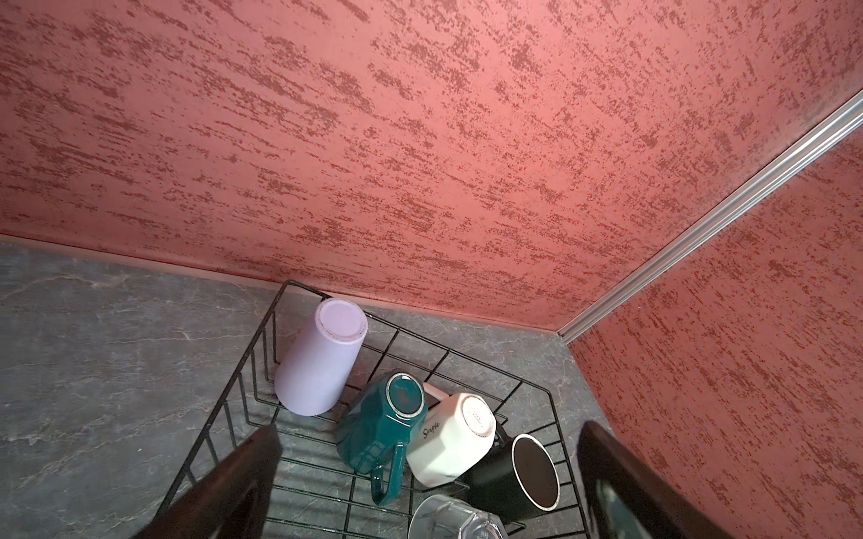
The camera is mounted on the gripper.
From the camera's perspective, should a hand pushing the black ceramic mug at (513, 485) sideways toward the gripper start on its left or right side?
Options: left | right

right

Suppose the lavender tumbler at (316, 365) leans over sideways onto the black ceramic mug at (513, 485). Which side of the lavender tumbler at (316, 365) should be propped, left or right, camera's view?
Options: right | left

right

